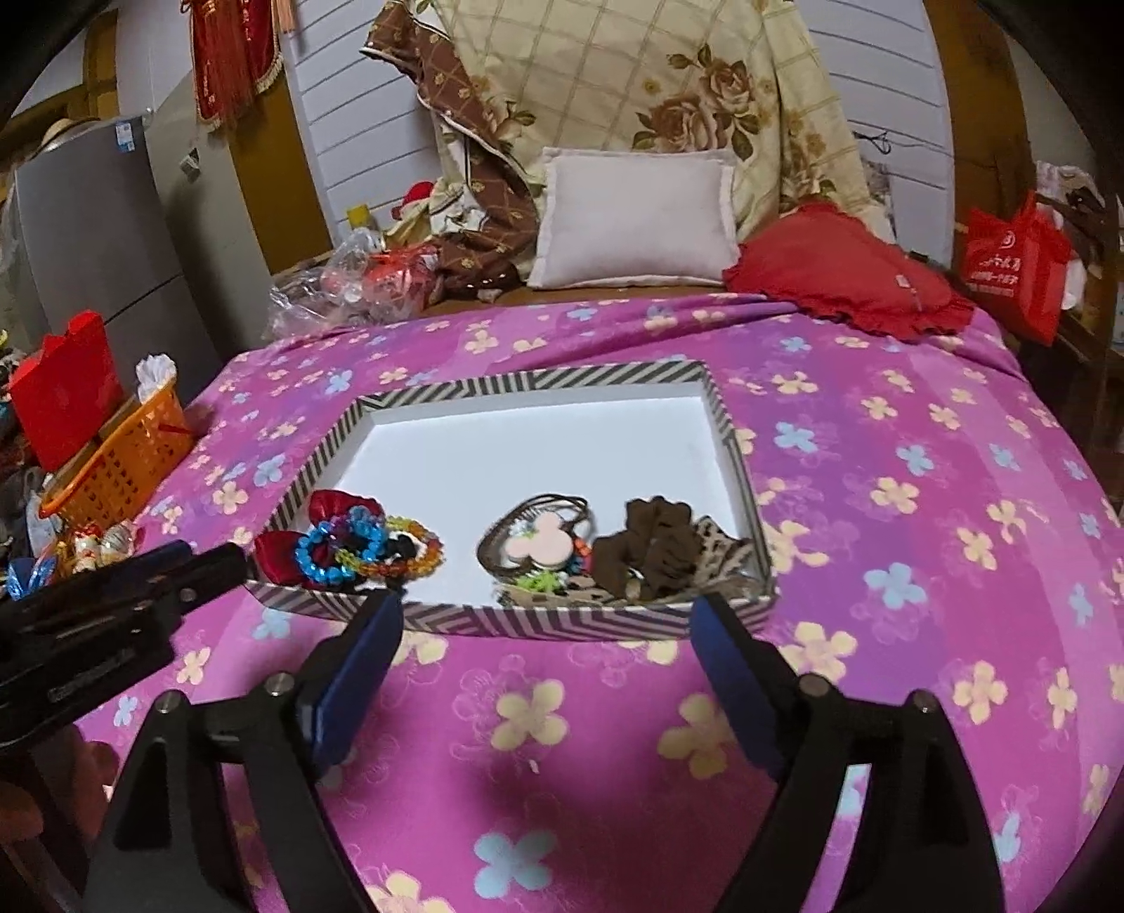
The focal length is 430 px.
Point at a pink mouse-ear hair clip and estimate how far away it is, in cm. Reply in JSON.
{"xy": [536, 534], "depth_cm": 23.3}
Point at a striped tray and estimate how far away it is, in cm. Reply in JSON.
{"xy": [583, 622], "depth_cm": 19.2}
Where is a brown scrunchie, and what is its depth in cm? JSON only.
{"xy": [661, 546], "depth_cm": 19.7}
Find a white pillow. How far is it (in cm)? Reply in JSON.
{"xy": [626, 217], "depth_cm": 70.0}
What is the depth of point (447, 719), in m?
0.19
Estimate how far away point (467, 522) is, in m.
0.29
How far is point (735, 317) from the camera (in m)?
0.45
